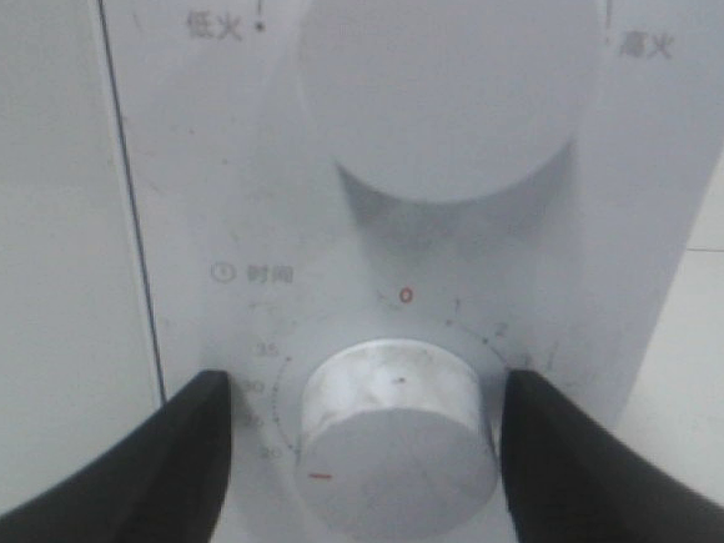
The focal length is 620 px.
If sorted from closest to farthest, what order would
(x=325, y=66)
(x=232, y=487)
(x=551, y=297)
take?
(x=325, y=66) < (x=551, y=297) < (x=232, y=487)

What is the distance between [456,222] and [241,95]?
0.040 m

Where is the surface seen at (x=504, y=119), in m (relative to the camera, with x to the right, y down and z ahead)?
(0.018, -0.019, 0.076)

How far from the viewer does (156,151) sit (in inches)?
3.80

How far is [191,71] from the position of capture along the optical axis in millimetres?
90

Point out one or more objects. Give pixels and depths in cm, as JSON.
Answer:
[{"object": "timer knob", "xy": [392, 437], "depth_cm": 10.7}]

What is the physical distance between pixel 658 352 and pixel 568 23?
11.17 inches

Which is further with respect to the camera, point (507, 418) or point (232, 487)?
point (232, 487)

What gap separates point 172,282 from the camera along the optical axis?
0.110m

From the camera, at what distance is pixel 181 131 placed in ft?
0.310

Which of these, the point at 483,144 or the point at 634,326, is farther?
the point at 634,326

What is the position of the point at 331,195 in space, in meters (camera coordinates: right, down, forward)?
(-0.005, -0.012, 0.100)

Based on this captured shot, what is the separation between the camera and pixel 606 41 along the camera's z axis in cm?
8.7

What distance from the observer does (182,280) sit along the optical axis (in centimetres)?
11.0

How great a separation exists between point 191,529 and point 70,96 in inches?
2.65

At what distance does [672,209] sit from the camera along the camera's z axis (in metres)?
0.102

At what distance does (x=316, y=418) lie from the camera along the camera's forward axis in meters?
0.111

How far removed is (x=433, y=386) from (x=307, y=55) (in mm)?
61
